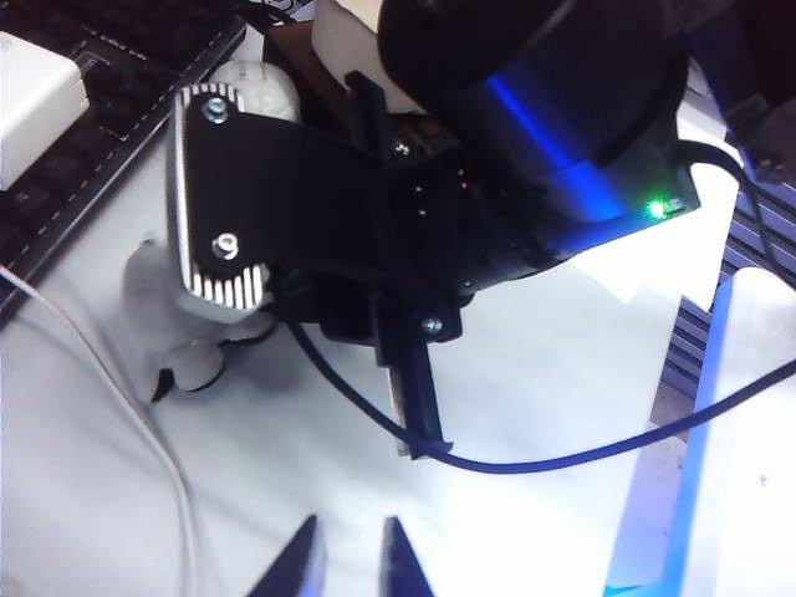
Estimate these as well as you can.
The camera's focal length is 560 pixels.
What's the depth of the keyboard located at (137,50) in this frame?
About 35.0 centimeters
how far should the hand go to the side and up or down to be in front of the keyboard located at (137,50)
Left by 16.1 centimeters, up by 4.4 centimeters
